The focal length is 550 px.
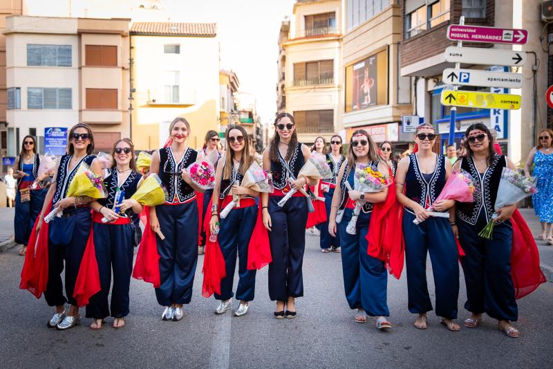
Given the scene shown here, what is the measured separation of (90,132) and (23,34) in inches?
1709

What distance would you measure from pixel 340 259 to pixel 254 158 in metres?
3.91

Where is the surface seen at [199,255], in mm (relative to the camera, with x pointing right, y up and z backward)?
(-1389, -1283, -9875)

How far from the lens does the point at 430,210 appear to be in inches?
213

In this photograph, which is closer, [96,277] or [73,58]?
[96,277]

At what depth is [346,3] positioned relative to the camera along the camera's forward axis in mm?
32438

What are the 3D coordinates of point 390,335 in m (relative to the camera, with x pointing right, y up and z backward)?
(1.09, -1.45, -5.26)

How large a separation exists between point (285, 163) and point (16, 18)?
146 feet

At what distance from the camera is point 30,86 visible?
44.0 meters

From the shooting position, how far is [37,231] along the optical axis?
5.57 meters

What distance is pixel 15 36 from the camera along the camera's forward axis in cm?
4344

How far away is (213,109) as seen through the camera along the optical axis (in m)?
47.0

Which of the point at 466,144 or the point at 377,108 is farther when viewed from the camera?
the point at 377,108

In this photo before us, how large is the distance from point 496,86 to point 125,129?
3696 centimetres

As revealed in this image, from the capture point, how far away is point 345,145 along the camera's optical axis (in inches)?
1305

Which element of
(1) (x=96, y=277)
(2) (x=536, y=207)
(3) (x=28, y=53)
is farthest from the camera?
(3) (x=28, y=53)

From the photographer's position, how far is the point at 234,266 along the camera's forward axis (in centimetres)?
604

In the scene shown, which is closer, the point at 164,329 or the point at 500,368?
the point at 500,368

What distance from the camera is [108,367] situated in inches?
173

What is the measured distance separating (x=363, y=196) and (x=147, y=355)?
2.55 meters

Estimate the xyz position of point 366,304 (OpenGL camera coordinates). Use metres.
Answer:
(0.90, -1.21, -5.50)

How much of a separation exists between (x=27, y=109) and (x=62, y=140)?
24.3 metres

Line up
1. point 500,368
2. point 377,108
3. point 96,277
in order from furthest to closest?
point 377,108, point 96,277, point 500,368
